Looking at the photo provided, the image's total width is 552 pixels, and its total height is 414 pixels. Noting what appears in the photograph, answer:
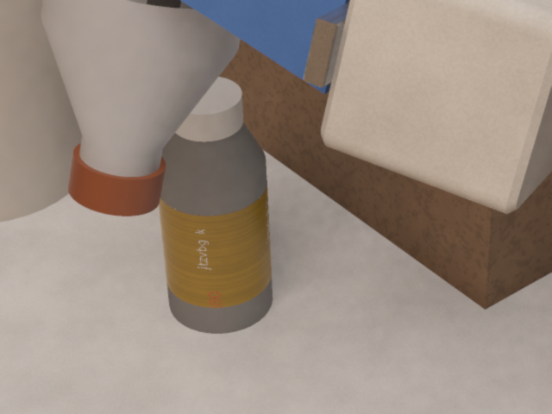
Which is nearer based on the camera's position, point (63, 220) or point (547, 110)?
point (547, 110)

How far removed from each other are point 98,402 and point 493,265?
18.0cm

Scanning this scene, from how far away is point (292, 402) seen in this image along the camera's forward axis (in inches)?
23.92

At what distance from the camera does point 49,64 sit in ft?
2.198

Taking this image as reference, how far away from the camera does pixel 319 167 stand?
721mm

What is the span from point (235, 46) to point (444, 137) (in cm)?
11.4

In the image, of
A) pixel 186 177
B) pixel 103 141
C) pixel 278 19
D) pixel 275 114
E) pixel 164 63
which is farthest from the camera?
pixel 275 114

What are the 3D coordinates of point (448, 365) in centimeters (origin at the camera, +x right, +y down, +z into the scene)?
(7.4, 6.7, 62.2)

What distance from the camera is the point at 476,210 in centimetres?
62.7

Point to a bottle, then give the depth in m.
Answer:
(216, 217), 0.607 m

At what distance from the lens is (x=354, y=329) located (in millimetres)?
643

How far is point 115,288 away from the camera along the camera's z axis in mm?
673

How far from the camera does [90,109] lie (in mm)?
444

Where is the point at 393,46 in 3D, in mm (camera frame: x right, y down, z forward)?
(28, -38, 346)

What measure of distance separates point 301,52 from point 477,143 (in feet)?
0.189

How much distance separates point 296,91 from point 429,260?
0.353 ft

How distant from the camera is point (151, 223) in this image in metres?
0.712

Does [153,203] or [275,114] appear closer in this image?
[153,203]
